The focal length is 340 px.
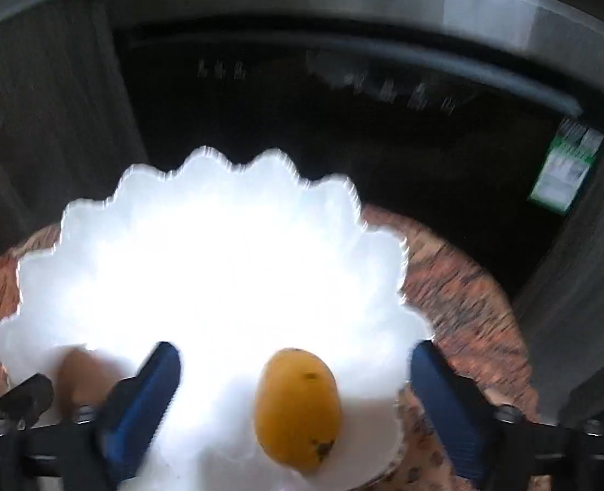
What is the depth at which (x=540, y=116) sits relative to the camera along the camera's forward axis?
0.211 m

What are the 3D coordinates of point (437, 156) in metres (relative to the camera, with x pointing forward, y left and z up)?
(0.293, -0.128, 0.084)

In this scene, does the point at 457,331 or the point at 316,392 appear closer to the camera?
the point at 316,392

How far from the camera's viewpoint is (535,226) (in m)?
0.280

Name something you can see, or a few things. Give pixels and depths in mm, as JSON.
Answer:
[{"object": "mango", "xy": [298, 409], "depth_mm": 158}]

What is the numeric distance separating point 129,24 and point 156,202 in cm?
28.7

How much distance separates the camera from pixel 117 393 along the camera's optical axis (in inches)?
3.02

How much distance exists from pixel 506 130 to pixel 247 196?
0.228 meters

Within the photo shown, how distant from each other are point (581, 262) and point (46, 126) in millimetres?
704

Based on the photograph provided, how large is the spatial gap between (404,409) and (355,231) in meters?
0.123

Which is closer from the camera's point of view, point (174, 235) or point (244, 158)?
point (174, 235)

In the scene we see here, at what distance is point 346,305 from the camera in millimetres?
218

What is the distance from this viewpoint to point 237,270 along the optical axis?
261 mm

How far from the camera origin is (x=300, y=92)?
1.037ft

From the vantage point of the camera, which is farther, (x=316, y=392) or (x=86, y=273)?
(x=86, y=273)

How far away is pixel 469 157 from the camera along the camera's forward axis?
0.276m

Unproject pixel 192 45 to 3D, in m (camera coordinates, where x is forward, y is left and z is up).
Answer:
(0.327, 0.125, 0.232)

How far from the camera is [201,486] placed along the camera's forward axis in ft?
0.507
